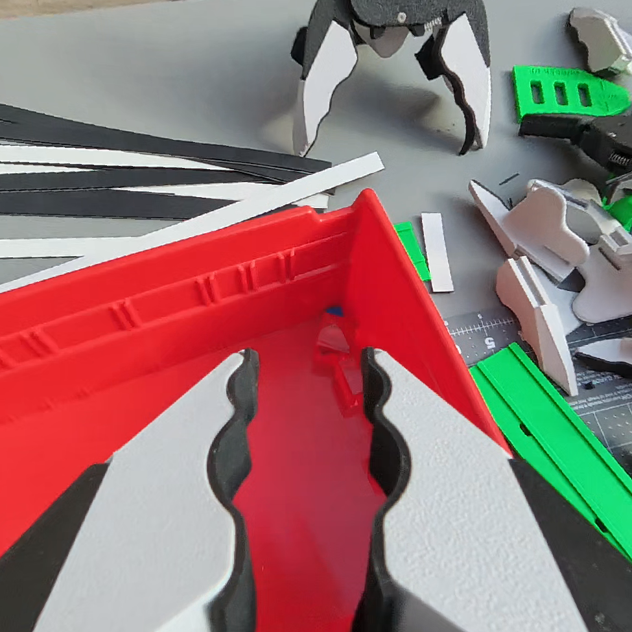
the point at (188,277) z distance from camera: 28.7 cm
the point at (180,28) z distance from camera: 49.9 cm
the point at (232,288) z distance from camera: 30.6 cm
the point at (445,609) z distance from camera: 6.3 cm
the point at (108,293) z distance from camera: 27.3 cm
